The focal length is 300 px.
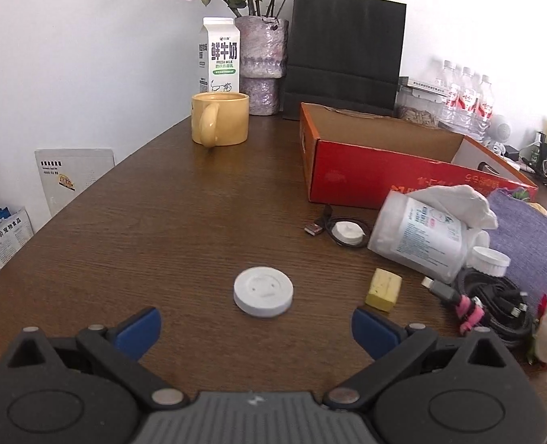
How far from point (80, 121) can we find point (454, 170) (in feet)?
3.479

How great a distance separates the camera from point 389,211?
23.3 cm

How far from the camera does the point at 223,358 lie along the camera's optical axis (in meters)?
0.161

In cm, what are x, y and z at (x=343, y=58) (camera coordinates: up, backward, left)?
(36.4, -58.6, -16.0)

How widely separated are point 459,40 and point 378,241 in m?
0.747

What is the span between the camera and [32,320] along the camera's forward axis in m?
0.157

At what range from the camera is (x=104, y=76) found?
0.753 metres

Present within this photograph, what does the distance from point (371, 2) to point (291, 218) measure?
0.567m

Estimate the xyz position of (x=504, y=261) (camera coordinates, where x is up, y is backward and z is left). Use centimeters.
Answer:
(-3.2, -20.7, -20.5)

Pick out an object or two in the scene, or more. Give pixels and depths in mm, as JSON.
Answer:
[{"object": "white round cap", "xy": [264, 291], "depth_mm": 198}]

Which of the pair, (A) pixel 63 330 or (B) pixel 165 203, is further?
(B) pixel 165 203

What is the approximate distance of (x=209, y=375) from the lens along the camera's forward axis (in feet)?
0.494

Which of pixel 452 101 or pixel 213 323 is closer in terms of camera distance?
pixel 213 323

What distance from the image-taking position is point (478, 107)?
0.631m

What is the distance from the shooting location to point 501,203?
26.4 centimetres

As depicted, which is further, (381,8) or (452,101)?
(452,101)

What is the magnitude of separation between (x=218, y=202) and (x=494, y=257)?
27.7 centimetres

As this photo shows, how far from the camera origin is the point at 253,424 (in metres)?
0.049
